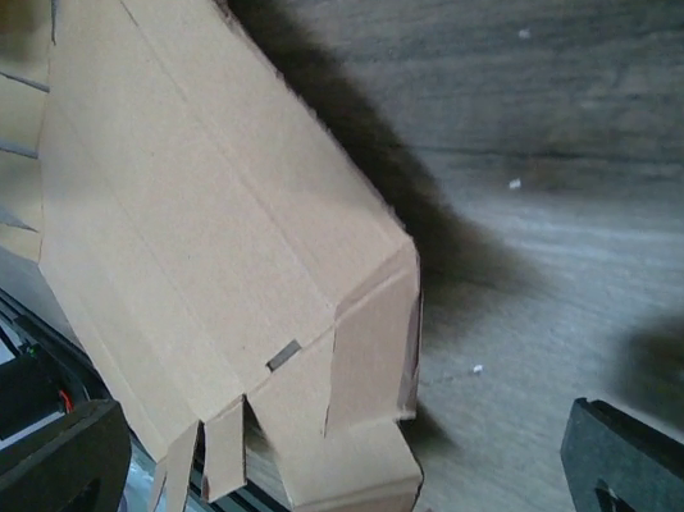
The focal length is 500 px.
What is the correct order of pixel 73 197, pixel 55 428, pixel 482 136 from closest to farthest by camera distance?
pixel 55 428 → pixel 482 136 → pixel 73 197

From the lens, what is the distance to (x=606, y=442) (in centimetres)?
8.1

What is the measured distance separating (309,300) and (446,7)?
0.308 ft

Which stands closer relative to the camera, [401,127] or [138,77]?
[401,127]

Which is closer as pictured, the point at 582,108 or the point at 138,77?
the point at 582,108

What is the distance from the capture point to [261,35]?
0.13m

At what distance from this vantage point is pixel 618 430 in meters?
0.08

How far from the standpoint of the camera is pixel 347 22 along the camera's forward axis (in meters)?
0.11

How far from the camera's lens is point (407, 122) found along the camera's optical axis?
113mm

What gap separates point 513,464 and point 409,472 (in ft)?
0.12

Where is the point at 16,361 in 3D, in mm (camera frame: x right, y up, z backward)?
(-293, -95, -444)

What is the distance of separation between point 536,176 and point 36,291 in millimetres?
459

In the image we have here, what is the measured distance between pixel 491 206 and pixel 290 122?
5.9 cm

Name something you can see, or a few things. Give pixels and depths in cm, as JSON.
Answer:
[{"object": "paper box", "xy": [188, 237], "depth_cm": 20.1}, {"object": "table", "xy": [596, 96], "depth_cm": 8.5}]

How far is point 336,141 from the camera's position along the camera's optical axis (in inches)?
4.97

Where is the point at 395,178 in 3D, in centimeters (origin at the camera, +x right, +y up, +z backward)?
(1.3, 1.9, -12.1)

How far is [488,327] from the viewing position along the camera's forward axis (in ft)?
0.39

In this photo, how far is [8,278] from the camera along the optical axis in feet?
1.66
